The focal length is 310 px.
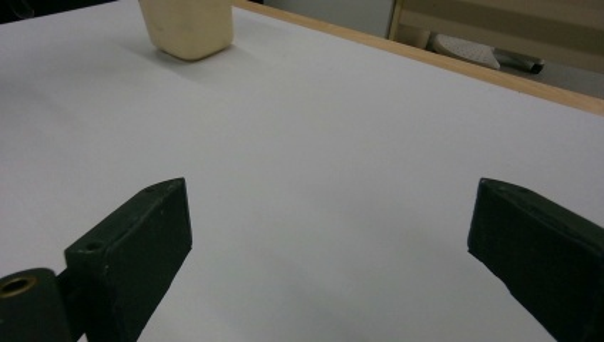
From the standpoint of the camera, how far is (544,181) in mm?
233

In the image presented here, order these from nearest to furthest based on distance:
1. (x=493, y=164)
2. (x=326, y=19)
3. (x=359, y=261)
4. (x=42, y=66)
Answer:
(x=359, y=261)
(x=493, y=164)
(x=42, y=66)
(x=326, y=19)

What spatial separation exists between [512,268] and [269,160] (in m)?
0.185

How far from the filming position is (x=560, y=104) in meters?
0.352

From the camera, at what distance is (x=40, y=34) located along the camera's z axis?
40.5 cm

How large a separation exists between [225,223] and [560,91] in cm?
43.3

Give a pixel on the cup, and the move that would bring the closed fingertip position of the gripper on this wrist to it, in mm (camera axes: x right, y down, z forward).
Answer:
[190, 29], offset (-128, -158, 218)

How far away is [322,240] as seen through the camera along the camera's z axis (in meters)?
0.188

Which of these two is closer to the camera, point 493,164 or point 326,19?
point 493,164

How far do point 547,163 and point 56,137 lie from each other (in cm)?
40.0

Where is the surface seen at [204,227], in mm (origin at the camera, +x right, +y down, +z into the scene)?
(-60, 35, 192)

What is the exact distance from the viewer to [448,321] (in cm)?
15.5

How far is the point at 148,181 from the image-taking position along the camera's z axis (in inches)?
8.61

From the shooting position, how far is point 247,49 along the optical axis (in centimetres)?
39.4

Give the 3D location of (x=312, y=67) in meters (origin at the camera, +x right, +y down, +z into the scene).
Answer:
(0.013, -0.120, 0.360)

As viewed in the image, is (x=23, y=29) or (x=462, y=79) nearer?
(x=462, y=79)

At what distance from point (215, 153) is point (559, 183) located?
0.264 metres

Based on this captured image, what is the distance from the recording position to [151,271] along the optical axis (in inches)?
2.82
